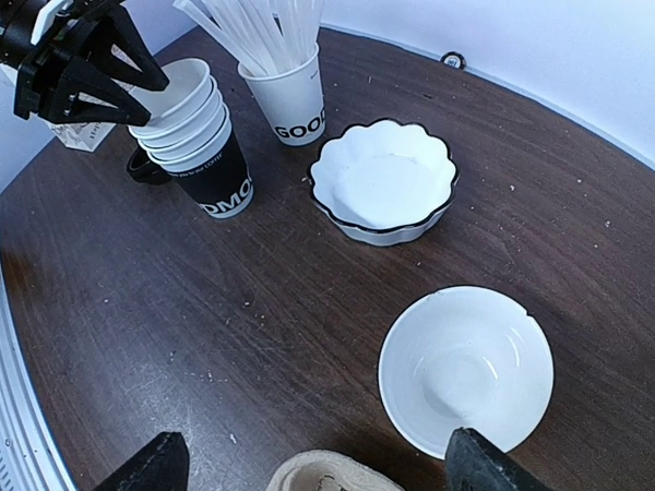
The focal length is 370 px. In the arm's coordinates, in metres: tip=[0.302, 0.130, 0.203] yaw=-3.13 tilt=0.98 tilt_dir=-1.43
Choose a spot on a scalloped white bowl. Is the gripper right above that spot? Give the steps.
Scalloped white bowl: pixel (384, 179)
Going straight down, the gripper lands at: (366, 458)
Offset right in the picture ≈ 0.040 m
Offset up in the picture ≈ 0.259 m
Picture right, in the arm's axes = (cos(yaw), sin(yaw)) = (cos(-3.13), sin(-3.13)) = (-1.000, -0.012)
Picture up, in the arm's axes = (-sin(yaw), cos(yaw)) = (0.012, -1.000)
Move = offset right × picture right + offset up × picture up = 0.040 × (-1.000, -0.012) + 0.259 × (0.012, -1.000) = (-0.037, -0.259) m
Target = tip + move = (0.302, 0.130) + (-0.037, -0.259) = (0.265, -0.129) m
Length of the move = √((-0.037)² + (-0.259)²) = 0.262 m
Lined up (within 0.02 m)? 0.262 ≥ 0.02, so no
